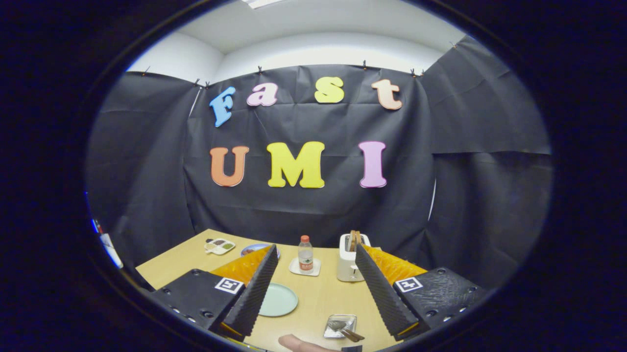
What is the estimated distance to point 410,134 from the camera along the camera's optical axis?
0.838m

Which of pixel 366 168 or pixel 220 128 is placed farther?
pixel 220 128

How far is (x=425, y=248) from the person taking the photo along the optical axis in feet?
2.470

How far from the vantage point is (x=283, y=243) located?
0.948 meters

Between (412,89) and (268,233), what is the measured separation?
154.4 cm

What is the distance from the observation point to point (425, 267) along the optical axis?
0.680 meters

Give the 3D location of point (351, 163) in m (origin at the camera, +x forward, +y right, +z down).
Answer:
(0.910, 0.198, -0.106)

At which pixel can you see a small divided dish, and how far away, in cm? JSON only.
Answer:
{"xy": [219, 246], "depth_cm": 69.6}

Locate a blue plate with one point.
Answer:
(252, 249)

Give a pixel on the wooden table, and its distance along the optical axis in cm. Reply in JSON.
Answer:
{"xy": [318, 293], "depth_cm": 44.4}

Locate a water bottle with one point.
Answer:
[305, 254]

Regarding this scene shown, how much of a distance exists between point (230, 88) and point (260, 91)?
34.1 cm

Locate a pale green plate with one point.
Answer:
(279, 300)

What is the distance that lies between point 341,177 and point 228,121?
0.967m

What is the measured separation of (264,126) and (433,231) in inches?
53.04

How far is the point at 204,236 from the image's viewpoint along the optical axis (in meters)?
0.786

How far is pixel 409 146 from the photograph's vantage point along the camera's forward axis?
2.766 feet

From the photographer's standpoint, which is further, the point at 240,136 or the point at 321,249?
the point at 240,136

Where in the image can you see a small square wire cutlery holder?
(340,325)

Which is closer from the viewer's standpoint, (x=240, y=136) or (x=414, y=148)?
(x=414, y=148)

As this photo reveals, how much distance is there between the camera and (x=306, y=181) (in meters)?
0.945

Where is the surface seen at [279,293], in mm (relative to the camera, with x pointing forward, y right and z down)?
(416, -142, 487)

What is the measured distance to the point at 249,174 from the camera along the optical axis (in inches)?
38.22
